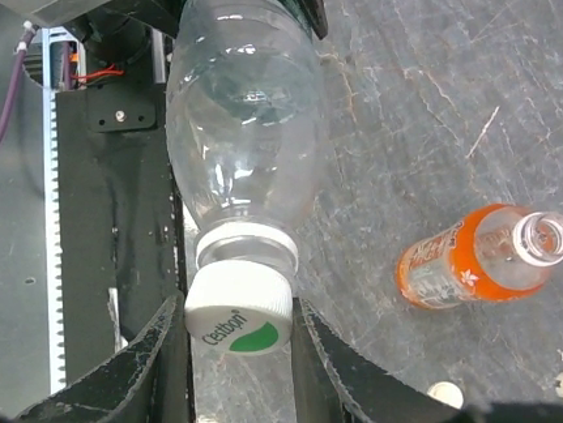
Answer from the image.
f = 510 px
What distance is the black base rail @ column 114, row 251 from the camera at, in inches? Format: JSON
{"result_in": 19.2}
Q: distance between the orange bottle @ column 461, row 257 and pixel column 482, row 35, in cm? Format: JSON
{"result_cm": 32.6}
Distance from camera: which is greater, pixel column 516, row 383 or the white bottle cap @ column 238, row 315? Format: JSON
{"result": "pixel column 516, row 383"}
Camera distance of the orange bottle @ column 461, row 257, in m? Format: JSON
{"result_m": 0.337}
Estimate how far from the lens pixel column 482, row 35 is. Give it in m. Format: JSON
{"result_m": 0.562}
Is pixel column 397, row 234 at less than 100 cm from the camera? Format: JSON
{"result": true}
